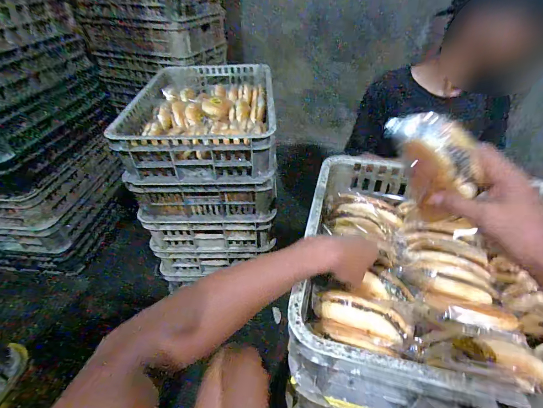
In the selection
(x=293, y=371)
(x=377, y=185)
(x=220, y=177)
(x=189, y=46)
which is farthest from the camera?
(x=189, y=46)

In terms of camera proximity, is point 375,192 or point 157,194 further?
point 157,194

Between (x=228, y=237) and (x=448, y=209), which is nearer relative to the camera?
(x=448, y=209)

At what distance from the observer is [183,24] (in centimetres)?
139.6

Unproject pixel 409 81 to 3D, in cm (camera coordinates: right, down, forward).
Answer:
(44.0, -39.2, 92.3)

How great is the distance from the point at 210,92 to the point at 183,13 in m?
0.52

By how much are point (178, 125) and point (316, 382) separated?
2.859 ft

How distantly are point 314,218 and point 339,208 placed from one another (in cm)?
16.3

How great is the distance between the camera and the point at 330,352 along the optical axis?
0.30 m

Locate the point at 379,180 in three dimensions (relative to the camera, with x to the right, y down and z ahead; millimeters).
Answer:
(230, -49, 616)

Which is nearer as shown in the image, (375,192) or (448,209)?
(448,209)

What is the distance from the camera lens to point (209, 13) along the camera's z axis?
1464 millimetres

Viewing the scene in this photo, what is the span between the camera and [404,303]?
18.29 inches

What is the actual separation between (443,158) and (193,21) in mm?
1522

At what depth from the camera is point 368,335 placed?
1.272 feet

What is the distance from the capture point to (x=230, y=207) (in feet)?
2.79

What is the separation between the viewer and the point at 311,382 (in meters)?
0.40

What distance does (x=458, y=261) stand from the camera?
1.626ft

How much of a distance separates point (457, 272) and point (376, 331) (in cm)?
20.6

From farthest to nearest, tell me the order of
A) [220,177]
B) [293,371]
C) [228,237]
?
[228,237], [220,177], [293,371]

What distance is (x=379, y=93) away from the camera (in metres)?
0.97

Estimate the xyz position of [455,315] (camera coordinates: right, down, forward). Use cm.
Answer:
(26.0, 15.8, 41.0)
